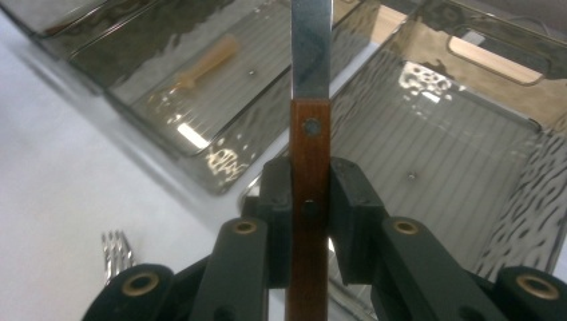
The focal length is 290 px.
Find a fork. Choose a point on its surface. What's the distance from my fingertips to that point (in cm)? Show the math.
Where the fingertips would meet: pixel (306, 177), depth ≈ 11.2 cm
Fork: pixel (119, 256), depth ≈ 23.2 cm
Ahead = object depth − fingertip depth = 23.2 − 11.2 = 12.0 cm
Right of the fingertips ≈ -14.0 cm
Down from the fingertips ≈ 7.0 cm
Distance = √(ahead² + right² + down²) = √(12.0² + (-14.0)² + 7.0²) = 19.7 cm
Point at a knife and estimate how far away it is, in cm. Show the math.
Position in the image: (308, 304)
Edge pixels: (290, 160), (329, 160)
Size in the image = 329 − 290 = 39 px
Actual size ≈ 1.1 cm
Distance = focal length × actual size / size in the image = 290 × 1.1 / 39 = 8.2 cm
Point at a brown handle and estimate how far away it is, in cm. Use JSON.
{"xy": [225, 48], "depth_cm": 32.1}
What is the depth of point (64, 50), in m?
0.258
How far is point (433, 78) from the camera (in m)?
0.309
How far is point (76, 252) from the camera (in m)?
0.234
